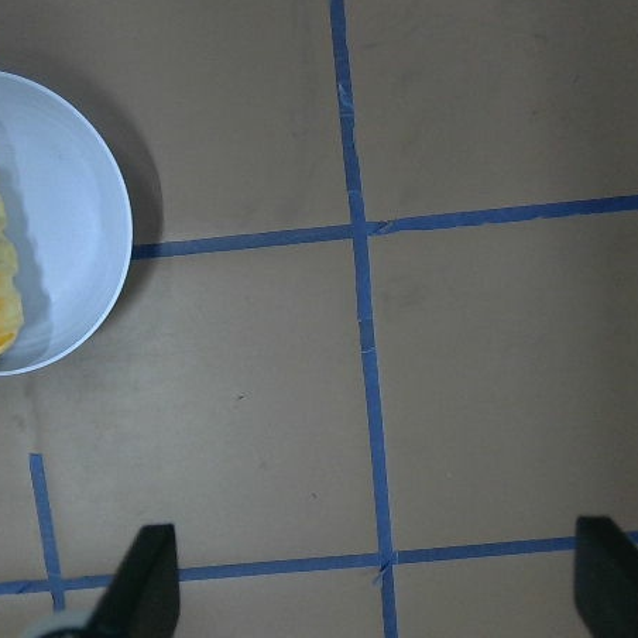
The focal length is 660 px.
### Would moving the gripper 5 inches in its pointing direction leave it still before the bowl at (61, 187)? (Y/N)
Y.

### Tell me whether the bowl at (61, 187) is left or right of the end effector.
left

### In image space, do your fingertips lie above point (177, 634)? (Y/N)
Y.

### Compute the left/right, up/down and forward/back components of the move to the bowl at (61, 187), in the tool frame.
7.6 inches to the left, 4.0 inches up, 11.9 inches forward.

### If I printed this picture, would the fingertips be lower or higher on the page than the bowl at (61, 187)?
Lower.

